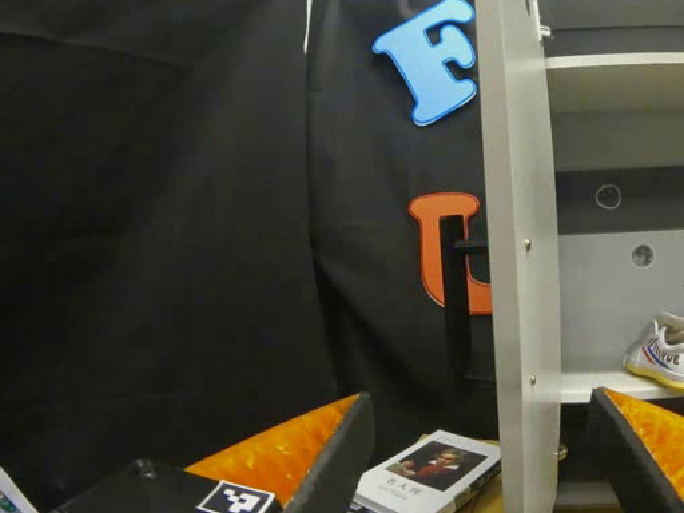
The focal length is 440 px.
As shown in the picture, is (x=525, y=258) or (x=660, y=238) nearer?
(x=525, y=258)

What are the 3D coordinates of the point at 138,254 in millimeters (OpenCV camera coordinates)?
(-374, 6, 711)

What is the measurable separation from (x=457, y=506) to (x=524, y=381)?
0.467 m

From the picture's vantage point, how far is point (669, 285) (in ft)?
1.692

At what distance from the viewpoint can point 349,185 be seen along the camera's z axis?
0.960m

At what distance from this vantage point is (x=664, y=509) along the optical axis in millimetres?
59

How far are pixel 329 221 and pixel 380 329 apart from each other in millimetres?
301

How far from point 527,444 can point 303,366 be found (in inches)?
30.29

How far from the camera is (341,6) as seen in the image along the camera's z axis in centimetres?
95.8

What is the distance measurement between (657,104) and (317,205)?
0.750m

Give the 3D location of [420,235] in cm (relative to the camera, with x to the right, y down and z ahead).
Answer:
(16.7, -5.0, 90.4)

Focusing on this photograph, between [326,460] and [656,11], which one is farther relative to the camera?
[656,11]

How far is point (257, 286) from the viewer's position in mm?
882

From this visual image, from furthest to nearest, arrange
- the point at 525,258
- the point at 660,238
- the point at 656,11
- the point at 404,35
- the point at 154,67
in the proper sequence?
the point at 404,35, the point at 154,67, the point at 660,238, the point at 656,11, the point at 525,258

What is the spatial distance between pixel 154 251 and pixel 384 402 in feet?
2.120

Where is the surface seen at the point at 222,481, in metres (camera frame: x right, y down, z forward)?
(-0.035, 0.062, 0.091)

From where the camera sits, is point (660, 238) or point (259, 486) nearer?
point (259, 486)

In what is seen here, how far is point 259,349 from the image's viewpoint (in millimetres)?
874

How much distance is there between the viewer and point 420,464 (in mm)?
605

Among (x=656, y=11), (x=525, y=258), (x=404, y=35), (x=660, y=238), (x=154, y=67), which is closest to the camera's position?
(x=525, y=258)

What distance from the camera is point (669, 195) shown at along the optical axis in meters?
0.494

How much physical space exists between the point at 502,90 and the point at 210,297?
735 mm

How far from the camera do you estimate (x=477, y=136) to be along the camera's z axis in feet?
2.746
